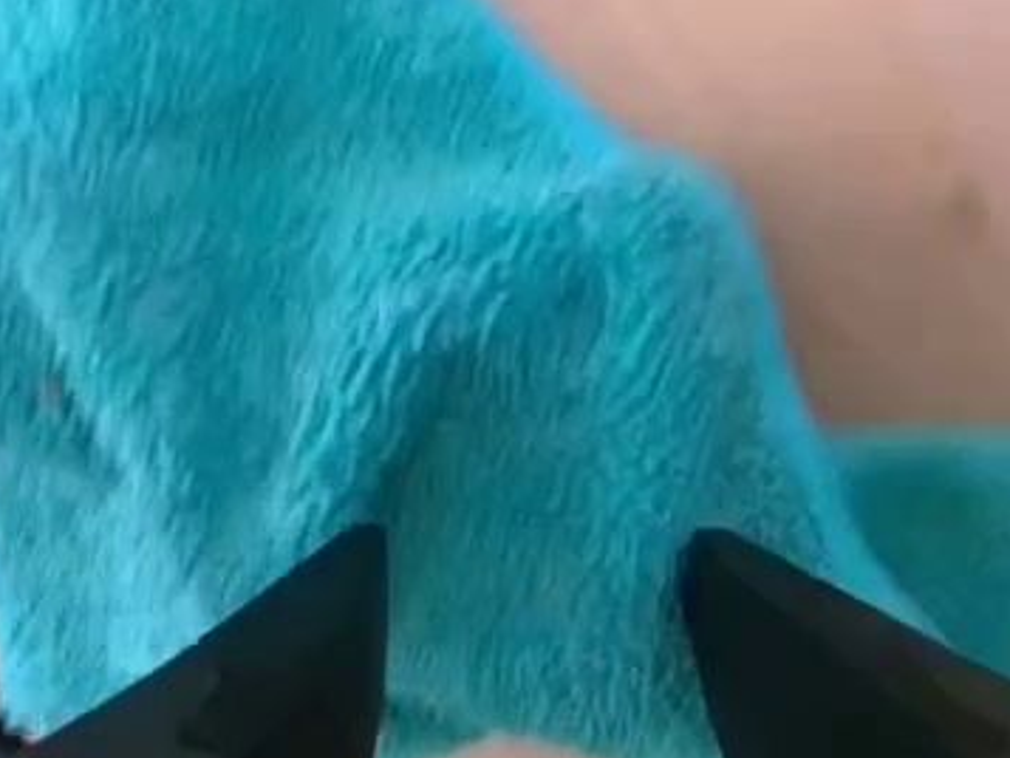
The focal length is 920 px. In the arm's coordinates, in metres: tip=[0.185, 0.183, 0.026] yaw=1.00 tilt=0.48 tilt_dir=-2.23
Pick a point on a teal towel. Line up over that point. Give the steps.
Teal towel: at (295, 289)
Going straight down, the gripper lands at: (572, 554)
Error right in the image ≈ -0.042 m
Error up in the image ≈ 0.029 m
Image right, in the arm's axes = (cos(yaw), sin(yaw)) = (cos(1.00), sin(1.00)) = (0.540, 0.841)
Image up, in the arm's axes = (-sin(yaw), cos(yaw)) = (-0.841, 0.540)
Move = error right * image right + error up * image up = -0.042 * (0.540, 0.841) + 0.029 * (-0.841, 0.540) = (-0.047, -0.020) m
Goal = tip + move = (0.185, 0.183) + (-0.047, -0.020) = (0.138, 0.163) m
Length of the move = sqrt((-0.047)^2 + (-0.020)^2) = 0.051 m
Lined up to begin with (within 0.02 m)? 0.051 >= 0.02, so no
